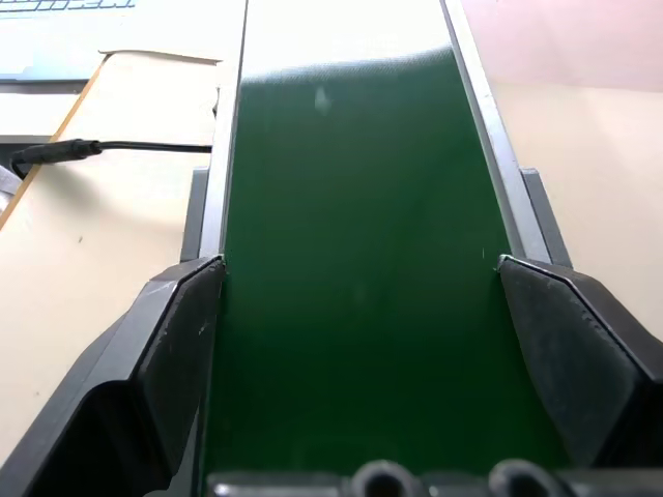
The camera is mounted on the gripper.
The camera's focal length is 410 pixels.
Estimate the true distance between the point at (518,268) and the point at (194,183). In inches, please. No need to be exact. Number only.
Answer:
3
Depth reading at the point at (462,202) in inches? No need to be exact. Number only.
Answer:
4
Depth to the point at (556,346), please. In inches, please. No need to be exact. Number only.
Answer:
3
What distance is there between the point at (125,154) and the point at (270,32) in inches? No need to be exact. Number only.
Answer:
4
